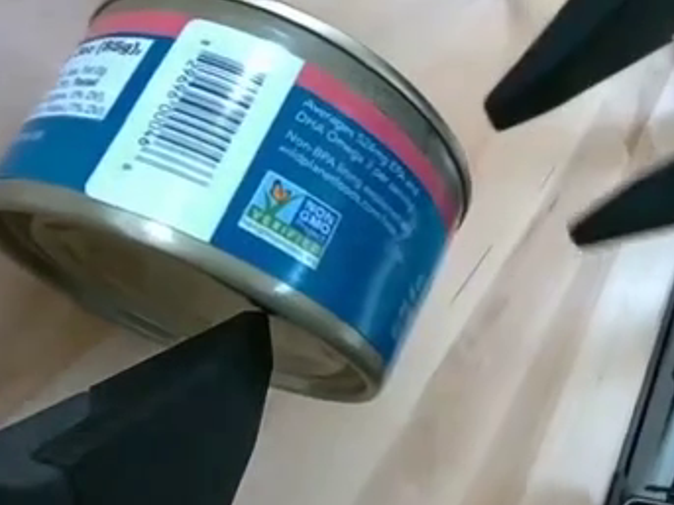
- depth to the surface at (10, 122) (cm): 15
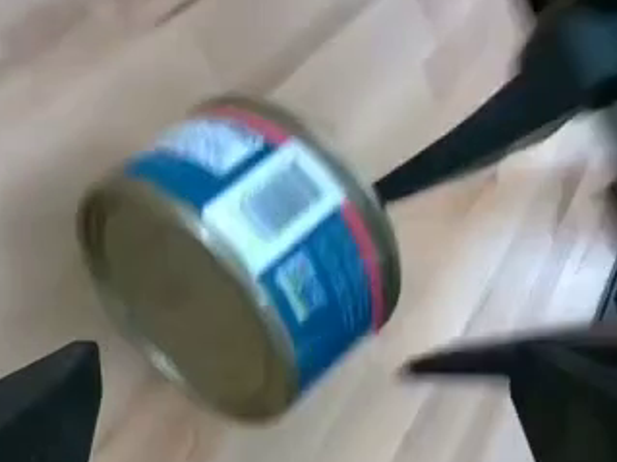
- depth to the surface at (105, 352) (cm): 19
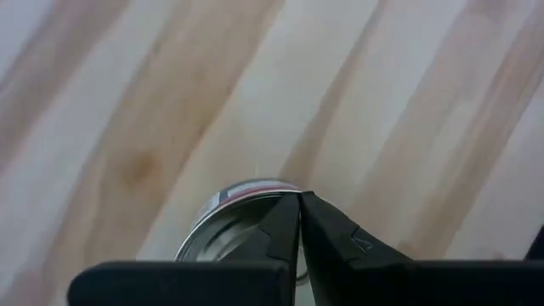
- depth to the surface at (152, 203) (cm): 14
